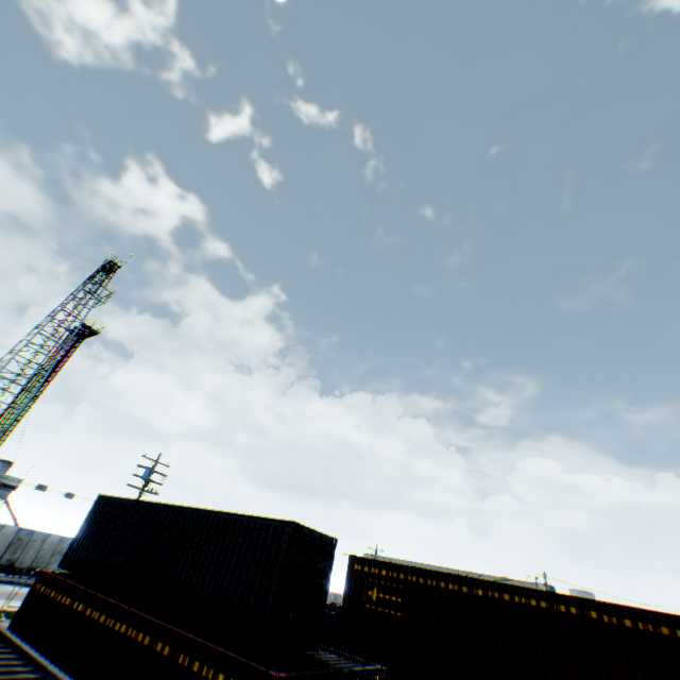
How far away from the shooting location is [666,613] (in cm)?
1066

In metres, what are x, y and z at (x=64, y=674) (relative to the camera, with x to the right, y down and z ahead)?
(-3.84, 4.65, 4.73)

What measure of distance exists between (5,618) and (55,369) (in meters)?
31.4

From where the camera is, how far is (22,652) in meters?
5.32

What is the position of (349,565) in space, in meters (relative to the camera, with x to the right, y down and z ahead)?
(0.43, 10.79, 16.25)

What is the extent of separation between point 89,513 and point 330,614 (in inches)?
741

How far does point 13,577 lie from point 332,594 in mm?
52549

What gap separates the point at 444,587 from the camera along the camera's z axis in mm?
13938

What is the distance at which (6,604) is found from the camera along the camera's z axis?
20.3 metres

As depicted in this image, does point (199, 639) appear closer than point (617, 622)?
Yes

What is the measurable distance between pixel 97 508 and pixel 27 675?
538 inches

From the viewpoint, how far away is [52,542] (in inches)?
1246

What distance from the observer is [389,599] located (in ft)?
48.1

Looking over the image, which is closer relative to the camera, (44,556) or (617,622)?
(617,622)

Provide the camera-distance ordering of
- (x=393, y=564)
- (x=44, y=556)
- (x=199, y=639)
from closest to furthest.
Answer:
(x=199, y=639), (x=393, y=564), (x=44, y=556)

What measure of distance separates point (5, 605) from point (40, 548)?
44.8 ft

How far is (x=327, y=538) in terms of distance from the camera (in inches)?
457

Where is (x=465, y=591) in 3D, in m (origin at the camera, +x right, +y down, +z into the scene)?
(5.00, 9.98, 13.51)

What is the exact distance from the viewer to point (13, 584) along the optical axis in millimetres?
26625

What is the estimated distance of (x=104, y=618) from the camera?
10.3m

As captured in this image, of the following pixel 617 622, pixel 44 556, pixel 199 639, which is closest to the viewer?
pixel 199 639

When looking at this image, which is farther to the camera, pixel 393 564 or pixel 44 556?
pixel 44 556

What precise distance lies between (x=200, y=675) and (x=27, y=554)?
114 feet
